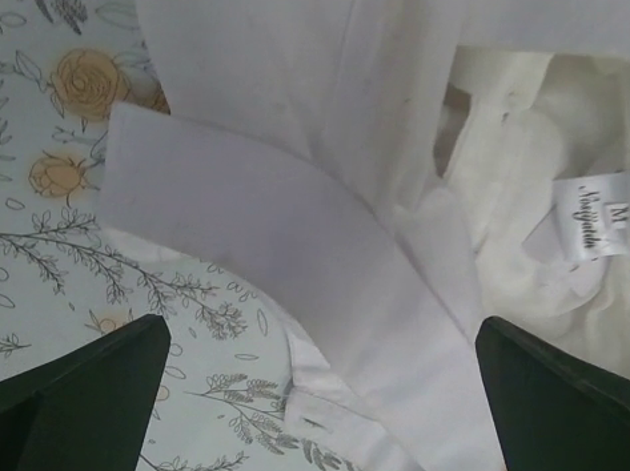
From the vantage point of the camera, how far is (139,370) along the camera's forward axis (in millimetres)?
130

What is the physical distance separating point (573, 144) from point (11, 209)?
22.3 cm

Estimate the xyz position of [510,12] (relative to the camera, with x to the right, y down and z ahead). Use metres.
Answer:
(0.057, -0.064, 0.150)

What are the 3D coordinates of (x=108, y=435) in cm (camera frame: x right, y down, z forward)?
(-4.5, 4.4, 11.1)

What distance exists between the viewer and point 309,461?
10.36 inches

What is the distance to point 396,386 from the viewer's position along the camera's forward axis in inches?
7.44

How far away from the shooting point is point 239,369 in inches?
9.70

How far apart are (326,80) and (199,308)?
123mm

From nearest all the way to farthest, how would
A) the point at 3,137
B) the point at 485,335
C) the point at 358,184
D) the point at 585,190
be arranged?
the point at 485,335 → the point at 358,184 → the point at 585,190 → the point at 3,137

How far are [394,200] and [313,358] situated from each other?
0.111 meters

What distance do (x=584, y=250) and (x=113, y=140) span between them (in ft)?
0.612

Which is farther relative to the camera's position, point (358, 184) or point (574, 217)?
point (574, 217)

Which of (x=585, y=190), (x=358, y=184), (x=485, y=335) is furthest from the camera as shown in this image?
(x=585, y=190)

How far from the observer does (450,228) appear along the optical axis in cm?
18.1

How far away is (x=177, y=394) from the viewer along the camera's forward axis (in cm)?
24.3

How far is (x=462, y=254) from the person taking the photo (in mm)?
186

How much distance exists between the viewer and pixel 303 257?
0.162 m

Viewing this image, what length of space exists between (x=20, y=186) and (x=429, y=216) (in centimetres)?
16.3

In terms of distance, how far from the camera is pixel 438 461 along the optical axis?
20.5cm

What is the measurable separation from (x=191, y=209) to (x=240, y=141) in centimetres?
2.8

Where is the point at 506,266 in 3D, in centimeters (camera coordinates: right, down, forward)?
(7.6, 1.2, 20.1)

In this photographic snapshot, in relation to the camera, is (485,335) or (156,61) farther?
(156,61)

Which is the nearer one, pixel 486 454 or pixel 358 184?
pixel 358 184
